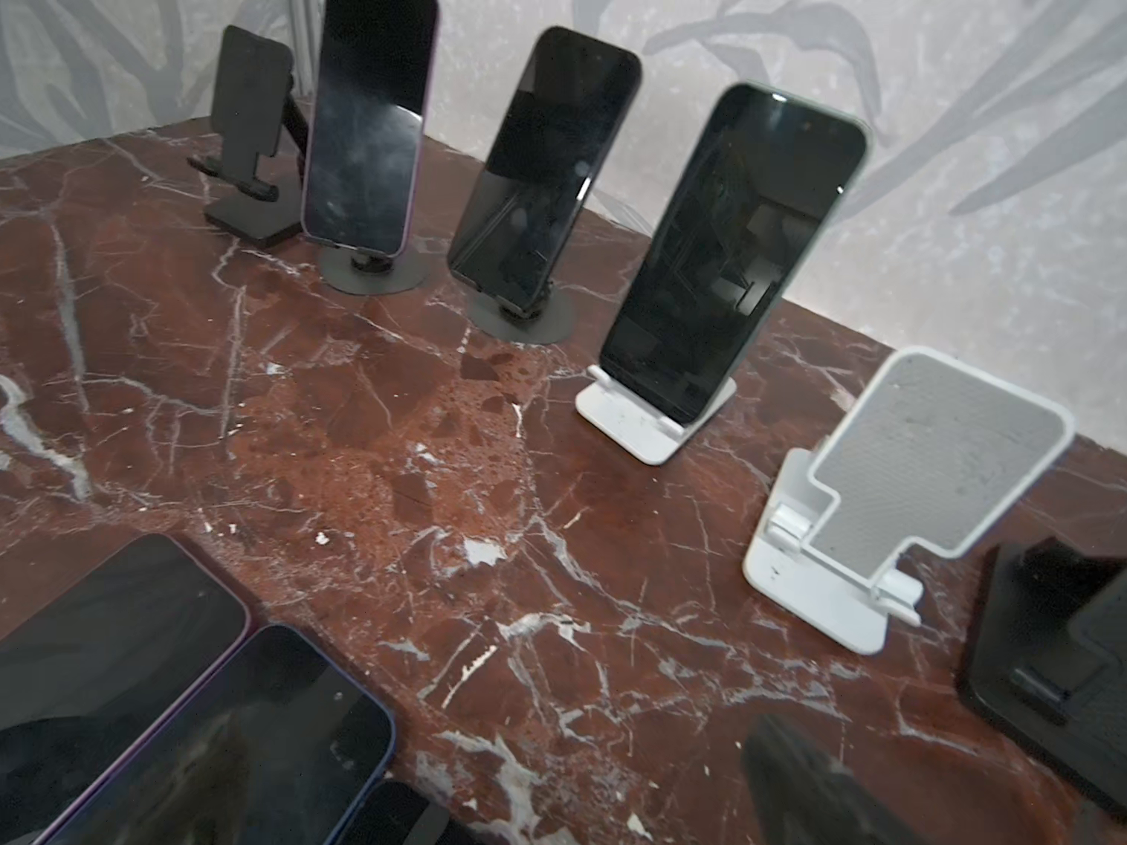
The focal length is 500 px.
Which side of the frame should the arm head for if it wants to touch the round-based black stand @ (x=357, y=273): right or left?
[A] left [B] right
Answer: A
Reading this photo right to left, which comes first, the purple-edged phone @ (x=377, y=41) or the dark phone @ (x=778, y=153)?
[A] the dark phone [B] the purple-edged phone
Answer: A
If motion from the purple-edged phone @ (x=377, y=41)'s position to the dark phone @ (x=778, y=153)'s position continued one more equal step, would it end up to the left or right of the dark phone @ (x=778, y=153)?
[A] right [B] left
Answer: A
